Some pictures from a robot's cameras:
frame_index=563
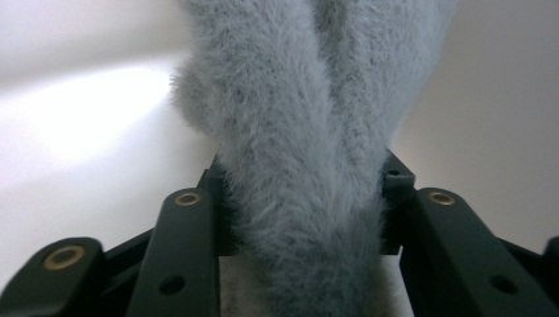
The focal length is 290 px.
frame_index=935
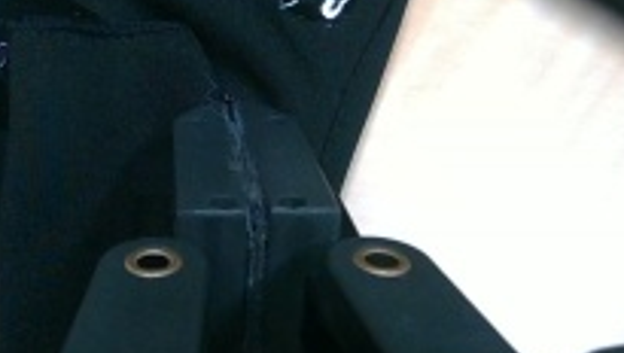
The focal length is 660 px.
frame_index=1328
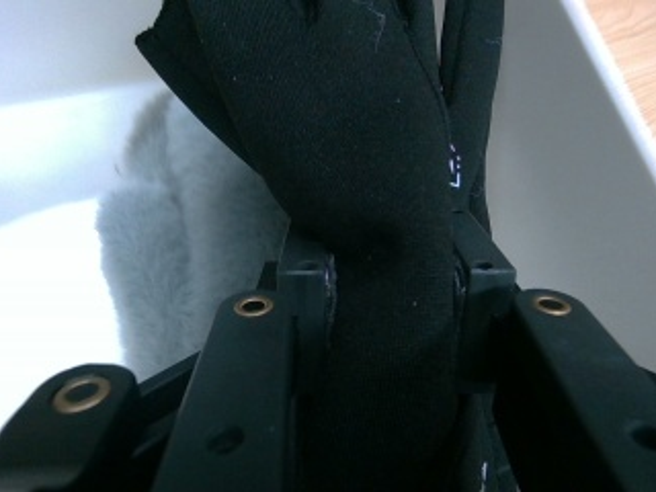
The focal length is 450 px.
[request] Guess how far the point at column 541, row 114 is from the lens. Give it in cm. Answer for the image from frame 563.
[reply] 25 centimeters
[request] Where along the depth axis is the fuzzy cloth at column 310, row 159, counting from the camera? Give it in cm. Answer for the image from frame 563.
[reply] 7 centimeters
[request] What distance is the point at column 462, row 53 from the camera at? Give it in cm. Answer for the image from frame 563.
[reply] 23 centimeters
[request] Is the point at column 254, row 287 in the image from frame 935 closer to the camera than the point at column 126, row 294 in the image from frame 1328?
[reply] yep
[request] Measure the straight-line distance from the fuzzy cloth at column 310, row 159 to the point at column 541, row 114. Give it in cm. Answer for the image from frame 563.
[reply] 28 centimeters
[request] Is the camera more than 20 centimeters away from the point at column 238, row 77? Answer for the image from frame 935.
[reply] nope
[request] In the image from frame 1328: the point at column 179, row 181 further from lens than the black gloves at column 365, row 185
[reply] yep
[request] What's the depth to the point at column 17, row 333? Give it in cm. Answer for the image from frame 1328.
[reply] 20 centimeters
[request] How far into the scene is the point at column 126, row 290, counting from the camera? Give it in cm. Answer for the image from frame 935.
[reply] 7 centimeters
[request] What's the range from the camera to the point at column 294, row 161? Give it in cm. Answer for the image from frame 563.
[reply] 7 centimeters
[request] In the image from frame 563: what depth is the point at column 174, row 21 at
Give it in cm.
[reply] 17 centimeters
